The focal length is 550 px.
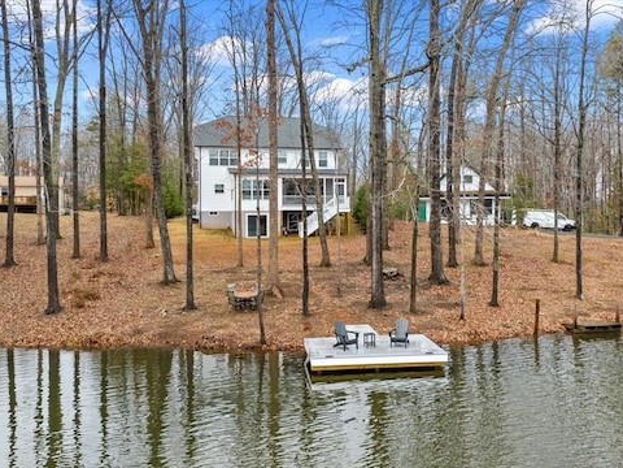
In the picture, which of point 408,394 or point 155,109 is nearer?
point 408,394

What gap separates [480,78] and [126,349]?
17.8m

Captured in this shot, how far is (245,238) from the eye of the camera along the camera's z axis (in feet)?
115

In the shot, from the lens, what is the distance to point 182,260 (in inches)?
1105

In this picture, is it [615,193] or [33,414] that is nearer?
[33,414]

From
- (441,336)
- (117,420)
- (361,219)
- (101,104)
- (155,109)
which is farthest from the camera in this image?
(361,219)

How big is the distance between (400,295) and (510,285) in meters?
5.21

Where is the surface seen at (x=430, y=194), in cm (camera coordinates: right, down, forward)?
(454, -151, 2070)

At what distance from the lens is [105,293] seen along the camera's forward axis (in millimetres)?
21581

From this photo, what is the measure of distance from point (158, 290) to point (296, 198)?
15.9 metres

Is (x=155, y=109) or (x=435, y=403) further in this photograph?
(x=155, y=109)

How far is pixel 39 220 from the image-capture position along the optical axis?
2966 cm

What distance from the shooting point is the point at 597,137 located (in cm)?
4966

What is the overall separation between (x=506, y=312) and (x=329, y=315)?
631 centimetres

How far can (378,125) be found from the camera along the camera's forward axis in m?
18.6

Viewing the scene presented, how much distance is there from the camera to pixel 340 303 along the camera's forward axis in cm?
1987

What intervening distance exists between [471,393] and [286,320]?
747 centimetres

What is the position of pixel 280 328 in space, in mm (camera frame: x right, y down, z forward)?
(-967, 3002, 17422)

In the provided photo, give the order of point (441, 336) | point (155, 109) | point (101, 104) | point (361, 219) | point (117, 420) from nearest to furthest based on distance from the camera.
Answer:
point (117, 420)
point (441, 336)
point (155, 109)
point (101, 104)
point (361, 219)

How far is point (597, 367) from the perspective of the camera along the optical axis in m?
13.8

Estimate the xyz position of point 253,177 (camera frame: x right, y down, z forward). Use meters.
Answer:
(-3.67, -3.60, 34.83)

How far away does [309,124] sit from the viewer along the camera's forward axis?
23995mm

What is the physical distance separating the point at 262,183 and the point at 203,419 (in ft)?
86.6
